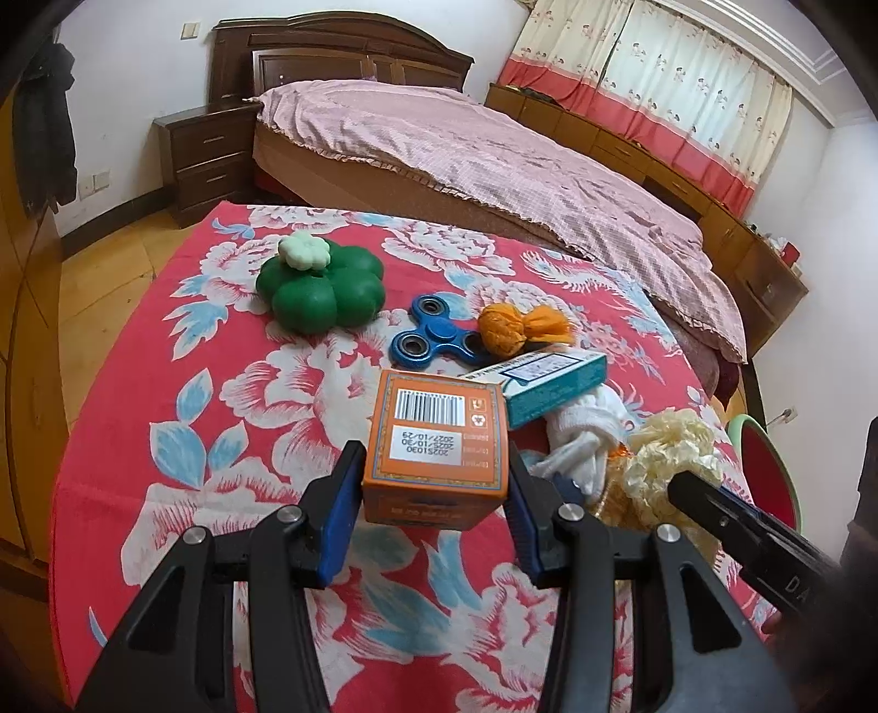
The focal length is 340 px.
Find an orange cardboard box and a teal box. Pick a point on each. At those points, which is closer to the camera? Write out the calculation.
Orange cardboard box: pixel (437, 461), depth ~ 9.7 cm
Teal box: pixel (550, 377), depth ~ 17.6 cm
Depths: 9.7 < 17.6
Answer: orange cardboard box
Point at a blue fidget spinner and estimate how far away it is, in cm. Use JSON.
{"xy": [437, 335], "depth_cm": 22.8}
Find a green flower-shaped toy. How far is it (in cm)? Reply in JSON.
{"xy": [343, 293], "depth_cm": 21.3}
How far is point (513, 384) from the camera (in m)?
0.175
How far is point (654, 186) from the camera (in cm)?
210.6
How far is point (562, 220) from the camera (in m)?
0.705
